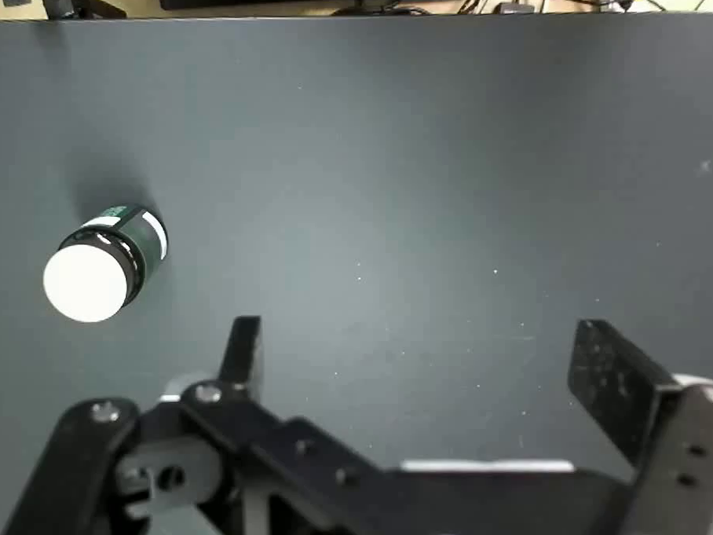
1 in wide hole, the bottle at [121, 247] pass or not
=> nope
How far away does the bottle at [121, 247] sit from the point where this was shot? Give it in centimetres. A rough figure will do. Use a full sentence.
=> The depth of the bottle at [121, 247] is 40 cm.
